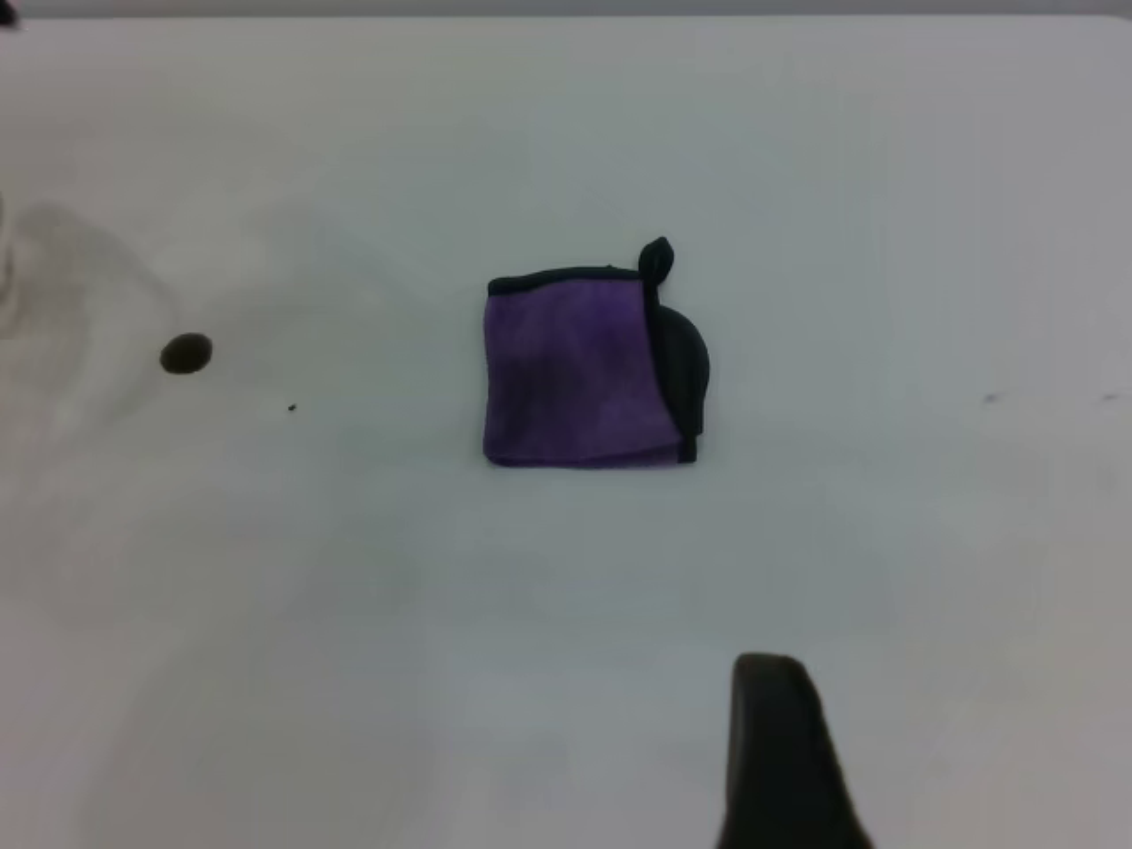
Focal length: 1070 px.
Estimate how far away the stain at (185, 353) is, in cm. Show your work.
Real span ≈ 2.8 cm
Edge pixels: (161, 353), (211, 353)
Span in the image = 211 - 161 = 50 px
Depth = focal length × real span / span in the image = 1070 × 2.8 / 50 = 59.9 cm
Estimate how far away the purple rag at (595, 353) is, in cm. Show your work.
Real span ≈ 12.0 cm
Edge pixels: (487, 353), (706, 353)
Span in the image = 706 - 487 = 219 px
Depth = focal length × real span / span in the image = 1070 × 12.0 / 219 = 58.6 cm
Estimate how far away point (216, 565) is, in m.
0.535
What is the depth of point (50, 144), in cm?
70.8
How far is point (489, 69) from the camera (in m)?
0.729
